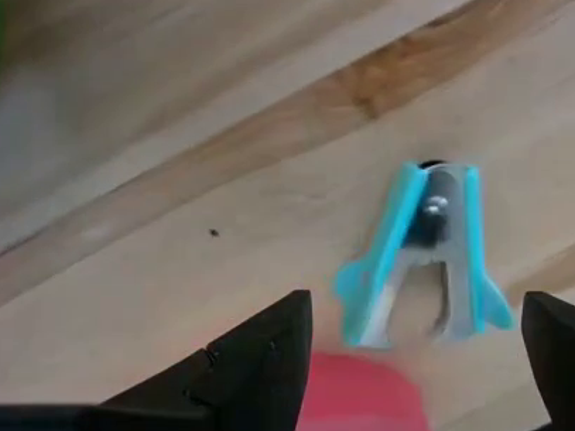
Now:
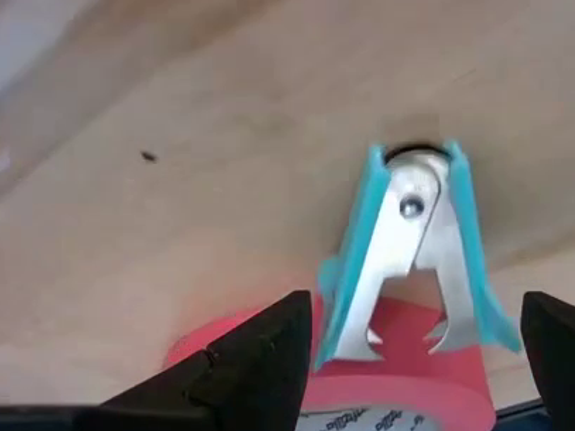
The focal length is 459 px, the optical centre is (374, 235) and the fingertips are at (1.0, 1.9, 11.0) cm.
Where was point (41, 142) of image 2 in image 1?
[136, 219]
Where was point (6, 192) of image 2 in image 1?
[97, 250]
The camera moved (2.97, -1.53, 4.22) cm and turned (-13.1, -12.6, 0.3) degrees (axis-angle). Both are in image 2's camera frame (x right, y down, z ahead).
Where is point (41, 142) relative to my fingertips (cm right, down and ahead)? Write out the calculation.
Same point in image 1: (136, 219)
Lens distortion: small
Corrected for the turn = (136, 219) rotated by (13.1, 12.6, -0.3) degrees = (247, 118)
Disparity in x = 247 − 41 = 206 px
Pixels from centre = 247 − 374 = -127 px
Depth = (focal length × move right − pixels from centre × move ahead) / disparity = (459 × 2.97 − (-127) × 4.22) / 206 = (1363.23 − (-535.94)) / 206 = 1899.17 / 206 = 9.2 cm
Right of the camera = (x − centre x) × depth / focal length = (41 − 374) × 9.2 / 459 = -6.7 cm
Down from the camera = (y − centre y) × depth / focal length = (142 − 235) × 9.2 / 459 = -1.9 cm
From the fingertips = (right, down, depth) − fingertips = (-6.7, -1.9, 9.2) − (1.0, 1.9, 11.0) = (-7.7, -3.8, -1.8) cm
Is that point where the fingertips would close? no
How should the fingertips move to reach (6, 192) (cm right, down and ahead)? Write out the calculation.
Same point in image 1: (97, 250)
Lens distortion: small
Corrected for the turn = (97, 250) rotated by (13.1, 12.6, -0.3) degrees = (217, 148)
Disparity in x = 217 − 6 = 211 px
Pixels from centre = 217 − 374 = -157 px
Depth = (focal length × move right − pixels from centre × move ahead) / disparity = (459 × 2.97 − (-157) × 4.22) / 211 = (1363.23 − (-662.54)) / 211 = 2025.77 / 211 = 9.6 cm
Right of the camera = (x − centre x) × depth / focal length = (6 − 374) × 9.6 / 459 = -7.7 cm
Down from the camera = (y − centre y) × depth / focal length = (192 − 235) × 9.6 / 459 = -0.9 cm
From the fingertips = (right, down, depth) − fingertips = (-7.7, -0.9, 9.6) − (1.0, 1.9, 11.0) = (-8.7, -2.8, -1.4) cm
Is that point where the fingertips would close? no
